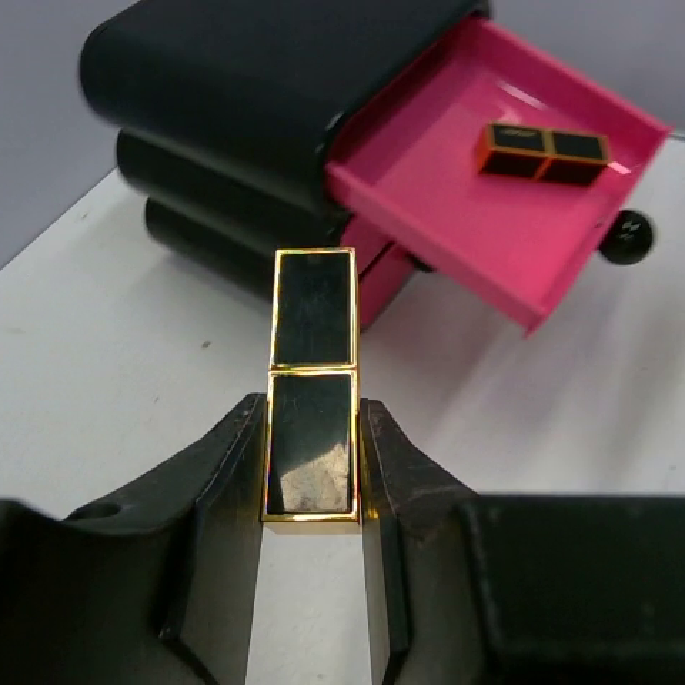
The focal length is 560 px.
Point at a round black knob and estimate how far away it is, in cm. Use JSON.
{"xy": [625, 243], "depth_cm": 29.9}
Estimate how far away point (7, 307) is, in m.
0.469
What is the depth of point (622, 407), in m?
0.373
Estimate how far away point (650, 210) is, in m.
0.473
